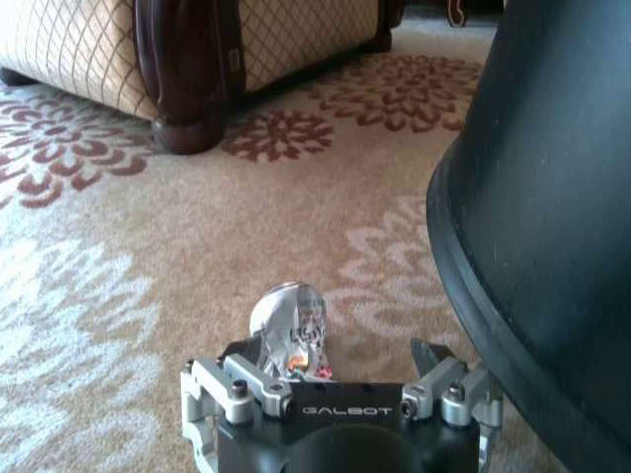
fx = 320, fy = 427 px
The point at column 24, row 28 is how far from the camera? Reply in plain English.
23.9in or so.

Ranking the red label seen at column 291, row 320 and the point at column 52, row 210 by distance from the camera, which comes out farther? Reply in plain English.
My answer is the point at column 52, row 210.

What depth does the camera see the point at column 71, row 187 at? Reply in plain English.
19.0in from the camera.

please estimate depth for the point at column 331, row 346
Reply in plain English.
Around 10.7in.

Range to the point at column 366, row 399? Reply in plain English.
Roughly 5.0in from the viewpoint.

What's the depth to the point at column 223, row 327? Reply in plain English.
Its depth is about 11.4in.

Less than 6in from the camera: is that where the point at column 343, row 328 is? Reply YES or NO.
NO

